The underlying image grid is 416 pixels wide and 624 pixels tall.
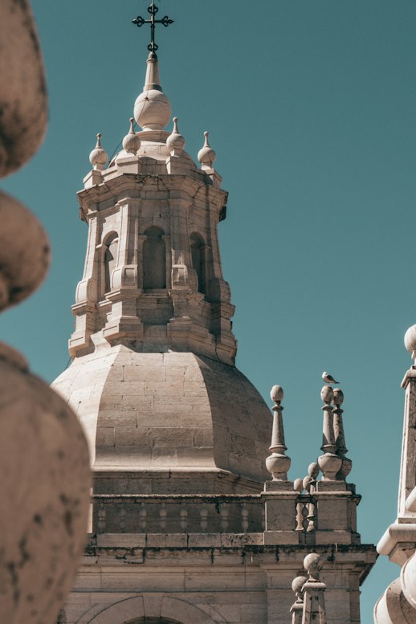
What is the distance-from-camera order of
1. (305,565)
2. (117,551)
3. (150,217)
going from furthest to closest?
(150,217) → (117,551) → (305,565)

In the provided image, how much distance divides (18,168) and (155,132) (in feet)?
134

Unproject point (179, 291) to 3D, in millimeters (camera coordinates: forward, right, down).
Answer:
(39623, -735, -513)

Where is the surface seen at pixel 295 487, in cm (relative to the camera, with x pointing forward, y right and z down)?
(3400, 196, 392)

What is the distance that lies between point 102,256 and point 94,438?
6.84 metres

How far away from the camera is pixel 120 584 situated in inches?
1311

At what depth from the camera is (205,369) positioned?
38208 mm

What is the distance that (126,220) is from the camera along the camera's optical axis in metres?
40.5

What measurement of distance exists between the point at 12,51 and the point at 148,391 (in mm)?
34481

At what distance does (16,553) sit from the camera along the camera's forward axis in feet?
8.03

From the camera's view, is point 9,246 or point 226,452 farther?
point 226,452

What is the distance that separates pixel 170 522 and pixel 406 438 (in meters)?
25.2

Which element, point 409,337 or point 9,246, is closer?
point 9,246

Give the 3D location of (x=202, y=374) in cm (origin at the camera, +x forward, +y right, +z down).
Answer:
(3795, -13, 155)

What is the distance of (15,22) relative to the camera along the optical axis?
2896 mm

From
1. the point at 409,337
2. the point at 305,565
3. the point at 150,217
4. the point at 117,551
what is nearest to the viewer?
the point at 409,337

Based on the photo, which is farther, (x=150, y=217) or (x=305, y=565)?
(x=150, y=217)

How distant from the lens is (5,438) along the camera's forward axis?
2426mm

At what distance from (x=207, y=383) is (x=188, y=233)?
4927 mm

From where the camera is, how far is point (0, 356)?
261 cm

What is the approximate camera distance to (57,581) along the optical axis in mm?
2579

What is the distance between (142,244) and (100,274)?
4.74 ft

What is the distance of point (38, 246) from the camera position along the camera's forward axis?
285 centimetres
